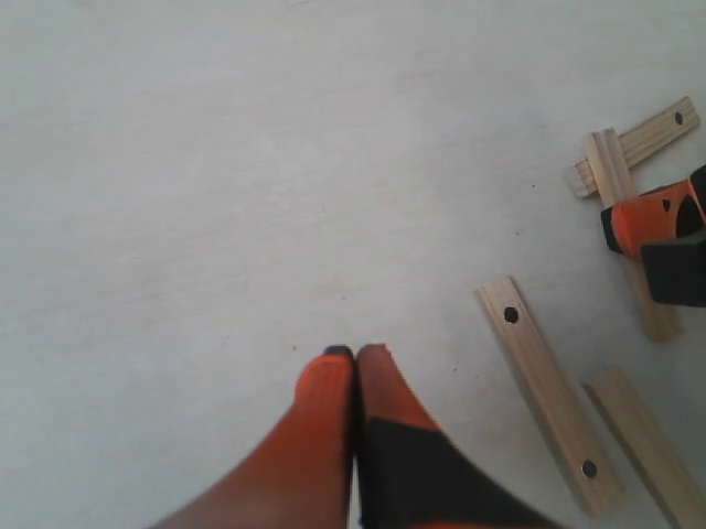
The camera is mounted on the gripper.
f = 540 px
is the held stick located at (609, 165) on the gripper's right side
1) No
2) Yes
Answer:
2) Yes
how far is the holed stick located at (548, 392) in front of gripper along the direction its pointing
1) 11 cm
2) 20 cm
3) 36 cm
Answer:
1) 11 cm
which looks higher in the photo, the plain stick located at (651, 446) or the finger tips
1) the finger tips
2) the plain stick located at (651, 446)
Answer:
1) the finger tips
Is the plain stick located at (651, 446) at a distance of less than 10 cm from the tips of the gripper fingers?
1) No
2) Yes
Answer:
1) No
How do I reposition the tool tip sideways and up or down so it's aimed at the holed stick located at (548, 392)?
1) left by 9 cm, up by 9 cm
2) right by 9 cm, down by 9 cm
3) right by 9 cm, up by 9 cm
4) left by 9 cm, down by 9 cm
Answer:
2) right by 9 cm, down by 9 cm
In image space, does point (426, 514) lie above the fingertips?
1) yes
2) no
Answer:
2) no
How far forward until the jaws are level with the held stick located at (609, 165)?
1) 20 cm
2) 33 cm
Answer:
1) 20 cm
